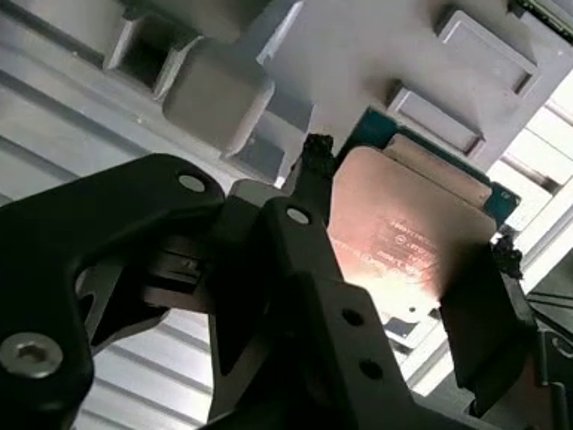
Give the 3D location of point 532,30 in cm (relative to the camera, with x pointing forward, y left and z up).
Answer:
(30.6, -12.9, 9.8)

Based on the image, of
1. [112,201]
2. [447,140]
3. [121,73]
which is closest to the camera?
[112,201]

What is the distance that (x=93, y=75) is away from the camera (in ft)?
1.18

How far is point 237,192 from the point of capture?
0.12 meters

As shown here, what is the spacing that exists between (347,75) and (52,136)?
0.18m

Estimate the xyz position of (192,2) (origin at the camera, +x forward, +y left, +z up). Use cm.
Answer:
(32.5, 4.8, 11.1)

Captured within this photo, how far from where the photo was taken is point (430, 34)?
31.6 centimetres

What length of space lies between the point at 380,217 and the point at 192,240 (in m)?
0.06

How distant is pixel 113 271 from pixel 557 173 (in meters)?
0.32

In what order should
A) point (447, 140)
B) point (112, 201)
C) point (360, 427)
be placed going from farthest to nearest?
1. point (447, 140)
2. point (112, 201)
3. point (360, 427)

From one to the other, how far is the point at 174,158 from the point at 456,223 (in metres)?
0.07

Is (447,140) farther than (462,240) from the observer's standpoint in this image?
Yes

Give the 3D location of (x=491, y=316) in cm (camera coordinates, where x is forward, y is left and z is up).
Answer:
(13.0, -4.7, -2.3)

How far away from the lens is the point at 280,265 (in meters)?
0.09

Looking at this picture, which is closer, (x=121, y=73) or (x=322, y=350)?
(x=322, y=350)

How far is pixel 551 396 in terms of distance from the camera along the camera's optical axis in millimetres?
91

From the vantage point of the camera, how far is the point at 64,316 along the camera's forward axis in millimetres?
73

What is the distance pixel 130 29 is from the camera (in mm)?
299

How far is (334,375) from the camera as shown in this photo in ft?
0.24

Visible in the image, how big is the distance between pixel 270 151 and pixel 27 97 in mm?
146

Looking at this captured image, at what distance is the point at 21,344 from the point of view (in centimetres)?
6.7

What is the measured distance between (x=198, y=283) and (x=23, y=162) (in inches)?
12.68
